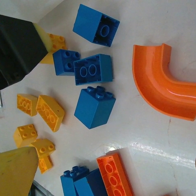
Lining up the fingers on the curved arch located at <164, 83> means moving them 0.044 metres to the right and 0.017 metres up.
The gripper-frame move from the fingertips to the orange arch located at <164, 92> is 0.045 metres to the right, 0.010 metres up and 0.068 metres forward.
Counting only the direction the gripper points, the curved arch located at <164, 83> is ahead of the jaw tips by 0.069 metres.
